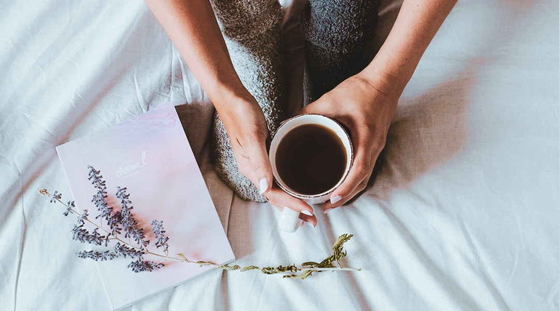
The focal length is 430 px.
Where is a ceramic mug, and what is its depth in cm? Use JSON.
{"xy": [274, 150], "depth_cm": 44.5}
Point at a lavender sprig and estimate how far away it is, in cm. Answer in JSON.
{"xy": [160, 235], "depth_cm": 50.0}
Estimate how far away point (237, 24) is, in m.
0.506
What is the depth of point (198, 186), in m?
0.531
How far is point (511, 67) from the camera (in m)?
0.516
